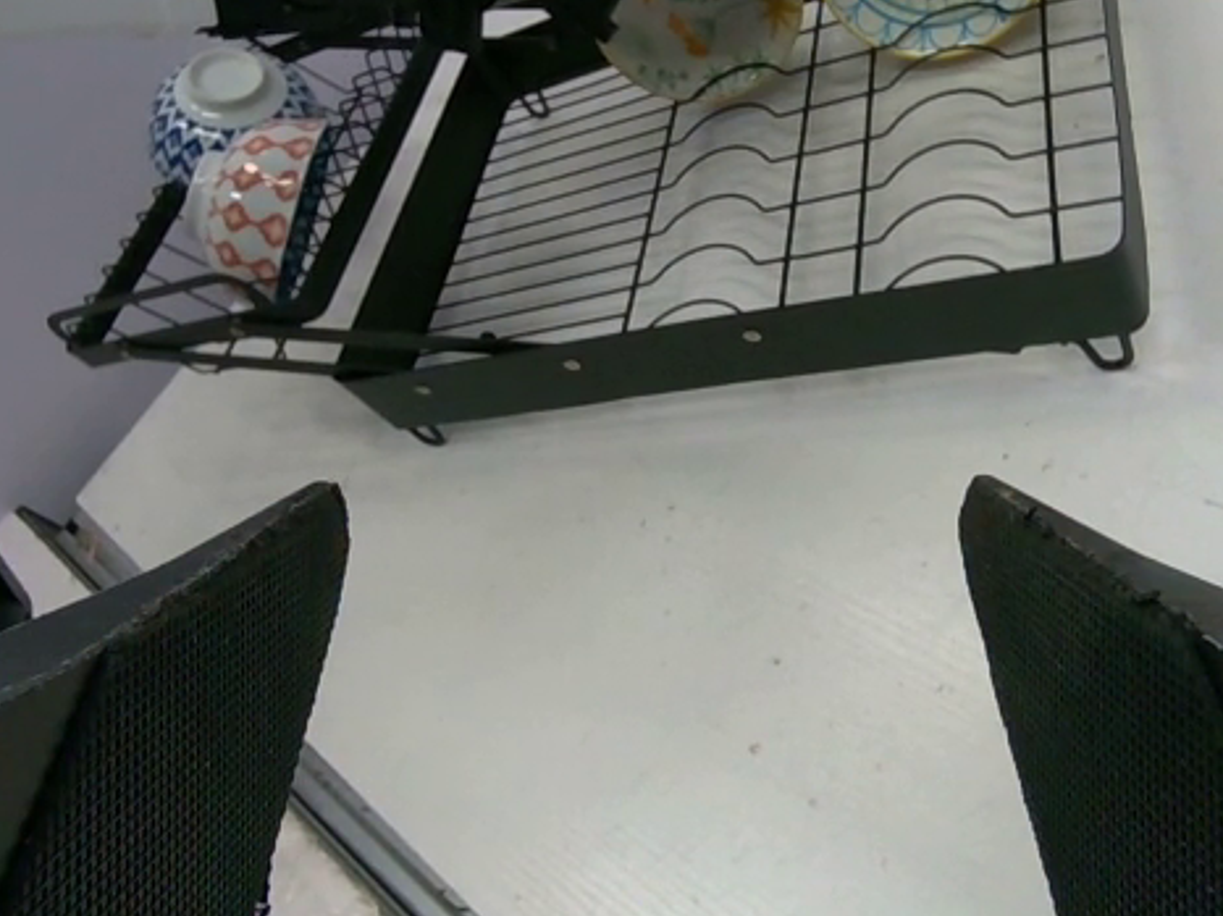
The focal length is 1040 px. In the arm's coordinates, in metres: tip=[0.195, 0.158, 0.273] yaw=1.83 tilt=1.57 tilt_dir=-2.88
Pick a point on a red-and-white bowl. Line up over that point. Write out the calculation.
Red-and-white bowl: pixel (271, 211)
Going straight down, the gripper lands at: (1057, 876)
Gap right in the picture ≈ -0.277 m
Gap up in the picture ≈ 0.299 m
Picture right, in the arm's axes = (cos(yaw), sin(yaw)) = (cos(1.83), sin(1.83)) = (-0.256, 0.967)
Picture up, in the arm's axes = (-sin(yaw), cos(yaw)) = (-0.967, -0.256)
Move = gap right · picture right + gap up · picture up = -0.277 · (-0.256, 0.967) + 0.299 · (-0.967, -0.256) = (-0.218, -0.344) m
Target = tip + move = (0.195, 0.158) + (-0.218, -0.344) = (-0.023, -0.186) m
Distance to move = √((-0.218)² + (-0.344)²) = 0.407 m
Already lined up (within 0.02 m)? 0.407 ≥ 0.02, so no
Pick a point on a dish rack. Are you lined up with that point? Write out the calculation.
Dish rack: pixel (775, 332)
Going straight down, the gripper lands at: (1057, 876)
Gap right in the picture ≈ -0.059 m
Gap up in the picture ≈ 0.210 m
Picture right, in the arm's axes = (cos(yaw), sin(yaw)) = (cos(1.83), sin(1.83)) = (-0.256, 0.967)
Picture up, in the arm's axes = (-sin(yaw), cos(yaw)) = (-0.967, -0.256)
Move = gap right · picture right + gap up · picture up = -0.059 · (-0.256, 0.967) + 0.210 · (-0.967, -0.256) = (-0.188, -0.111) m
Target = tip + move = (0.195, 0.158) + (-0.188, -0.111) = (0.007, 0.047) m
Distance to move = √((-0.188)² + (-0.111)²) = 0.218 m
Lined up (within 0.02 m)? 0.218 ≥ 0.02, so no
